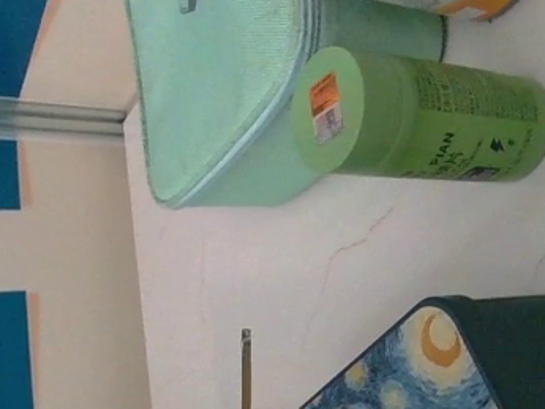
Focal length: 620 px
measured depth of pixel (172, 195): 43 cm
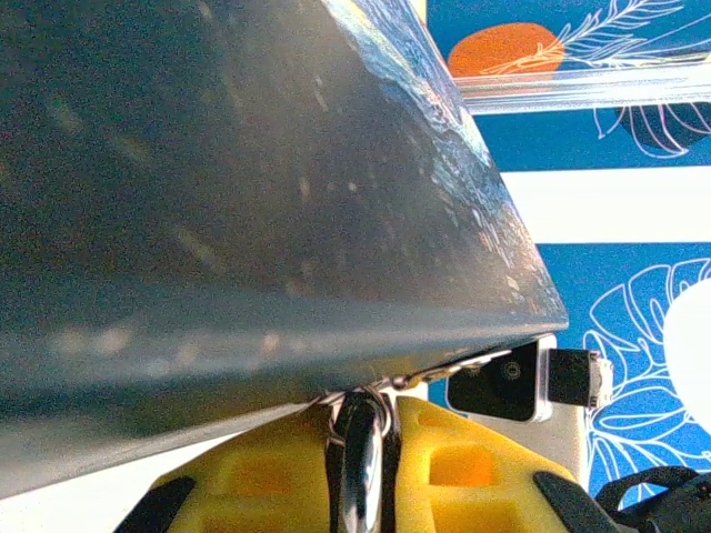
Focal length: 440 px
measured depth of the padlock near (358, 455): 7 cm
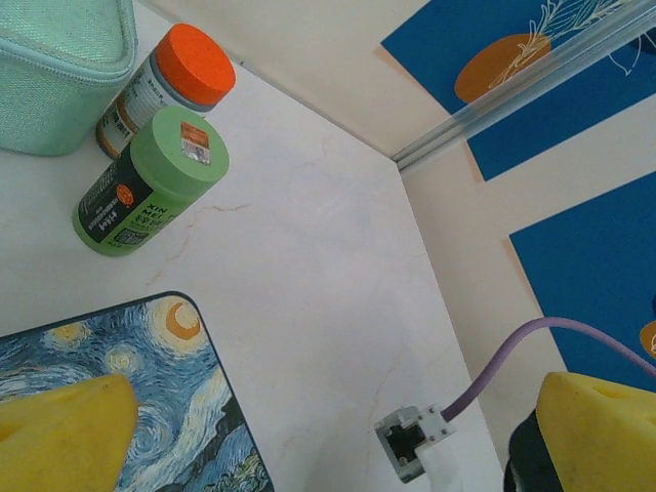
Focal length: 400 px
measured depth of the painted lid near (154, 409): 18 cm
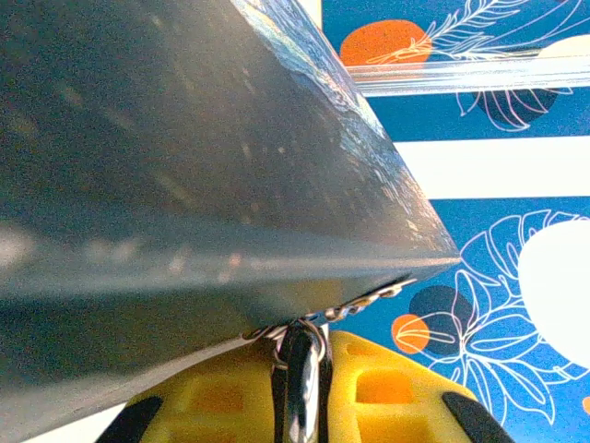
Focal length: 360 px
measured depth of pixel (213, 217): 5 cm
